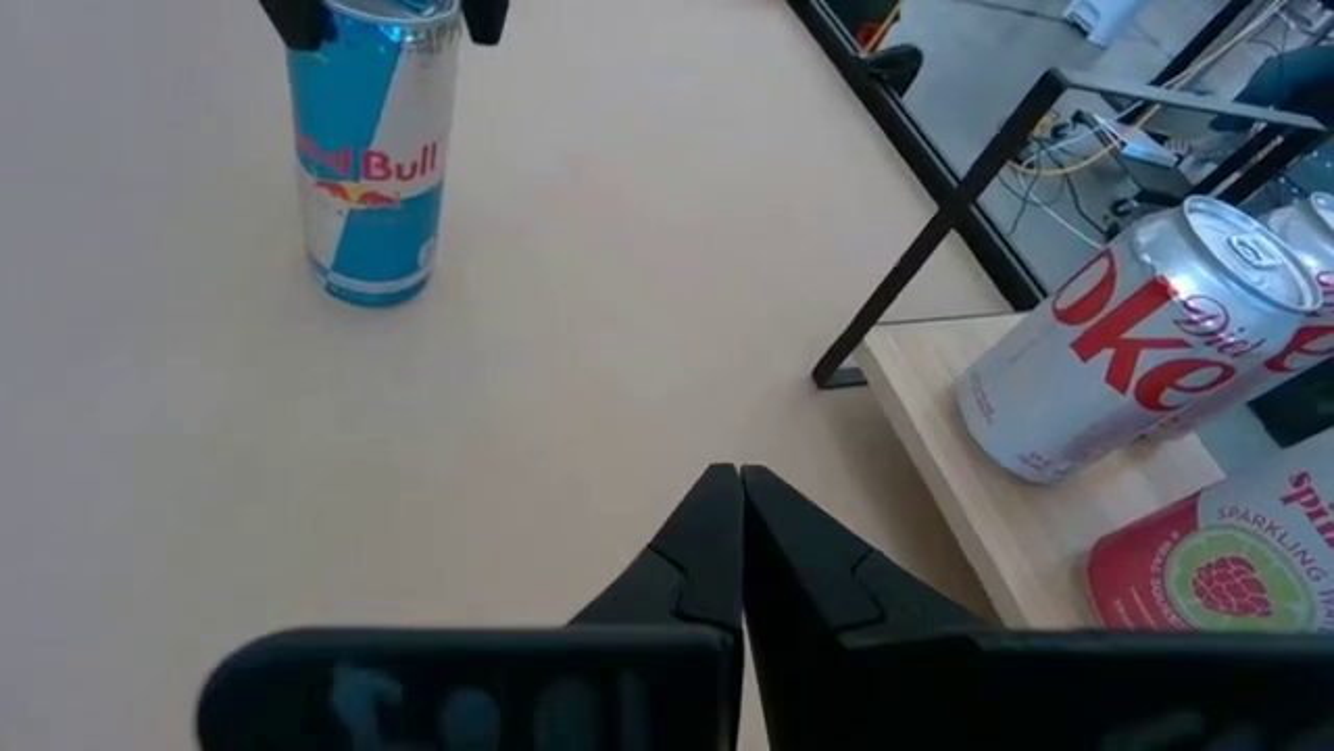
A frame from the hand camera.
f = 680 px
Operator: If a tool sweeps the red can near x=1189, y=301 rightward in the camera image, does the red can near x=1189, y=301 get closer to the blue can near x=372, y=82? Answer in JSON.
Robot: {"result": "no"}
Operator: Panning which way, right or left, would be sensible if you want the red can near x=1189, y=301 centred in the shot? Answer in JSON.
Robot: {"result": "right"}
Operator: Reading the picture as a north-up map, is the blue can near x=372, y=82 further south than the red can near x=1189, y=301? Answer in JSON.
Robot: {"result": "no"}
